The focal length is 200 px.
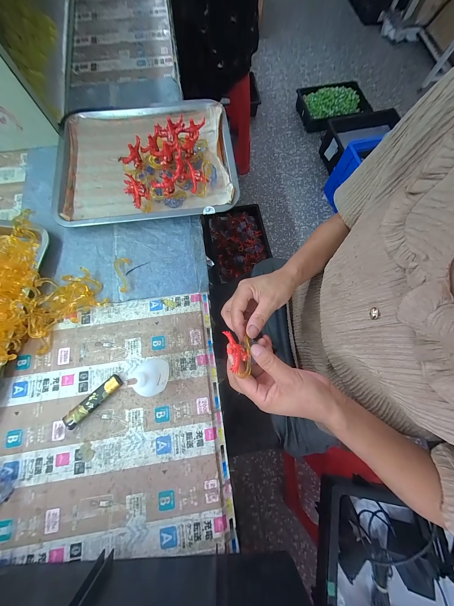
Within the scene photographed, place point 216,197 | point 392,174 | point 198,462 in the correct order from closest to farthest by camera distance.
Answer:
point 392,174, point 198,462, point 216,197

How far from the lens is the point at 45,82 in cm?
41.6

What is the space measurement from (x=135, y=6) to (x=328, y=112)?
1.236 meters

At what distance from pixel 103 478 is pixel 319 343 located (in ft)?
1.165

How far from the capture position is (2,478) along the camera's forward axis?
0.251 metres

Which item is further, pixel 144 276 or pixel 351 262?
pixel 144 276

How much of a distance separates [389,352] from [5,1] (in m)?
1.047

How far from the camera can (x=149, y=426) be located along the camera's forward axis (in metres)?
0.272

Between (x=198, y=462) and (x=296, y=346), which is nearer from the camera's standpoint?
(x=198, y=462)

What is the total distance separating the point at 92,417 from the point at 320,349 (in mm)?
352

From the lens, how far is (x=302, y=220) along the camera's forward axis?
1187mm

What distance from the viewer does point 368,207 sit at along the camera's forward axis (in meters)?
0.264

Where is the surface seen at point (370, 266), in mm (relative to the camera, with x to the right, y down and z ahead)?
(174, -45, 246)

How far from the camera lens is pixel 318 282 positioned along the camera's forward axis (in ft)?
1.275

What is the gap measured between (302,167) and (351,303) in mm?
1344

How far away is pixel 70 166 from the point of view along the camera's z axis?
1.216 feet

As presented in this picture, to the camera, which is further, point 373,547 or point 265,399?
point 373,547

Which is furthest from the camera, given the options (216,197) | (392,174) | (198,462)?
(216,197)

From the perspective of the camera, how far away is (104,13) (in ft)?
1.690

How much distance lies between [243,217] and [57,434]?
1.044m

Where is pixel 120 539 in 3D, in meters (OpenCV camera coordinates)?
(-0.124, 0.276, 0.237)

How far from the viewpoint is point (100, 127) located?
0.401 meters

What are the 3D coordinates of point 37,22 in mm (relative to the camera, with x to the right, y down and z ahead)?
(-416, -614, 446)
